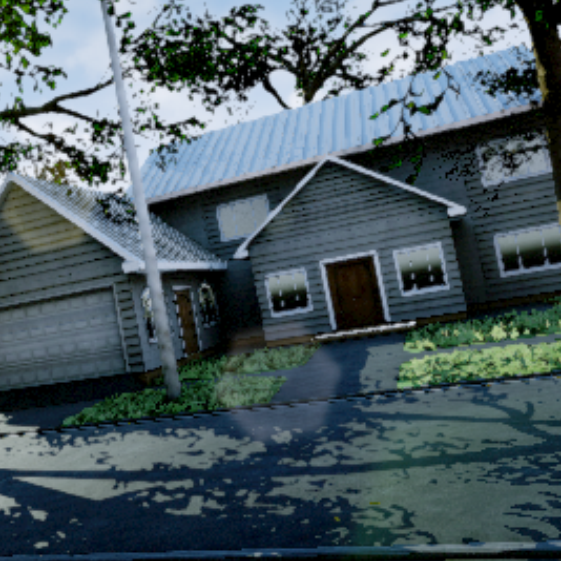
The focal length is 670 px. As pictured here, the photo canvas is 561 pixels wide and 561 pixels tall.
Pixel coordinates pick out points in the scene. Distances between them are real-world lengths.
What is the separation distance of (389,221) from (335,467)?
570 inches

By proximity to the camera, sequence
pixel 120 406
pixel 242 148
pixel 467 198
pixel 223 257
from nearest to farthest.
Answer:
pixel 120 406
pixel 467 198
pixel 223 257
pixel 242 148

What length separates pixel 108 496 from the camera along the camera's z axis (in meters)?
7.62

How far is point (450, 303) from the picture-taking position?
2113 cm

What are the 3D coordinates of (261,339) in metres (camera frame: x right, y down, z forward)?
(-0.89, 2.18, 25.33)

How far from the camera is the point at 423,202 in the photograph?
21236 millimetres

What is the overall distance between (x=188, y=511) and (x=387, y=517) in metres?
1.99

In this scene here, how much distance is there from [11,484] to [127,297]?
923 centimetres

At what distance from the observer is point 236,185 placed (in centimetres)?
2536

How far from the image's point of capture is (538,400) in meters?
9.80

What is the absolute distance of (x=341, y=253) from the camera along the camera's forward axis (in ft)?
71.1

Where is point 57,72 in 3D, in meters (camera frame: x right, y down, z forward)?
(-5.66, -5.27, 16.23)

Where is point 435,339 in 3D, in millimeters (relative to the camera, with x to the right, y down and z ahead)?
(3466, 1387, 16908)

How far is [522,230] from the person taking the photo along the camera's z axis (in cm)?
2362

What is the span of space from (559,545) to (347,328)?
16.8 m

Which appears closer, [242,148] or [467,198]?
[467,198]

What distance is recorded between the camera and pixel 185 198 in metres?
25.8

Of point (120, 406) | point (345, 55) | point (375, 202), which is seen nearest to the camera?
point (120, 406)

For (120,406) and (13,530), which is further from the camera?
(120,406)

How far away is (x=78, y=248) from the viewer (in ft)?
59.2

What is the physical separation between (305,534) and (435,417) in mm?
4242

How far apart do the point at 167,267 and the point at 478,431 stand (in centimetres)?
1242

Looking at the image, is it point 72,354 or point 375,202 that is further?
point 375,202
